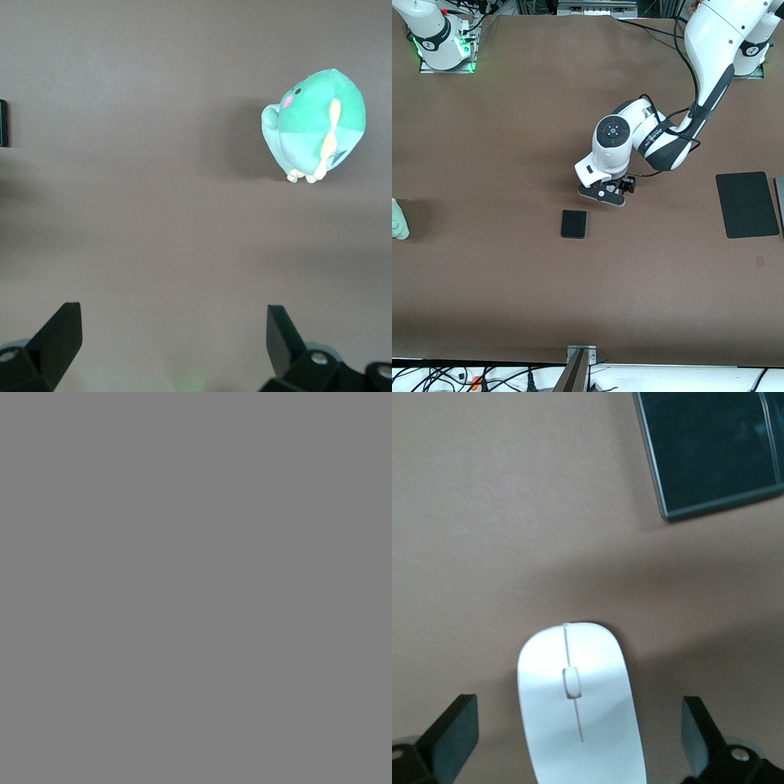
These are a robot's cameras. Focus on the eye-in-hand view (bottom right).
How much approach distance remains between the fingertips and the phone @ (x=717, y=431), in cm? Answer in a sentence.
Answer: The phone @ (x=717, y=431) is 2 cm ahead.
Find the gripper-frame vertical offset from the pointing axis to the phone @ (x=717, y=431). (in cm) Tell me briefly.
Answer: Looks like 13 cm up.
is the gripper right of the phone @ (x=717, y=431)
Answer: No.
